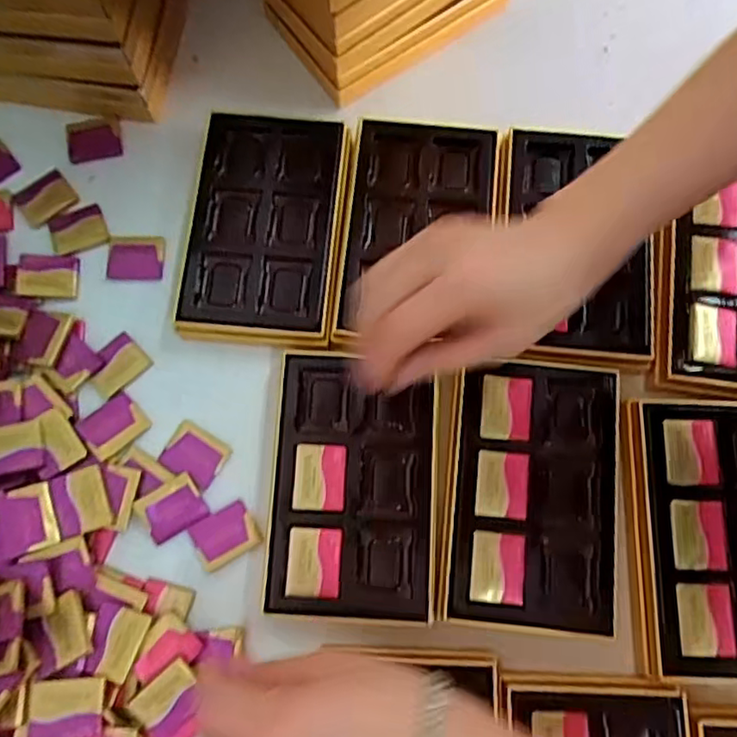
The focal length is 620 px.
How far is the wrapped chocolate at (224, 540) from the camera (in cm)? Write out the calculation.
Edges: (196, 551), (253, 518)
Physical size ≈ 4.2 cm
Apparent size = √((253 − 196)² + (551 − 518)²) = 66 px
Depth = focal length × physical size ÷ apparent size = 620 × 4.2 ÷ 66 = 39.5 cm
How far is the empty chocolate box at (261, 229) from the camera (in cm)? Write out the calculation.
Edges: (271, 116), (246, 343)
Physical size ≈ 16.0 cm
Apparent size = √((271 − 246)² + (343 − 116)²) = 228 px
Depth = focal length × physical size ÷ apparent size = 620 × 16.0 ÷ 228 = 43.5 cm
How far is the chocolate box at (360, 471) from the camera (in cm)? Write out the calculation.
Edges: (343, 355), (326, 618)
Physical size ≈ 16.7 cm
Apparent size = √((343 − 326)² + (618 − 355)²) = 264 px
Depth = focal length × physical size ÷ apparent size = 620 × 16.7 ÷ 264 = 39.2 cm
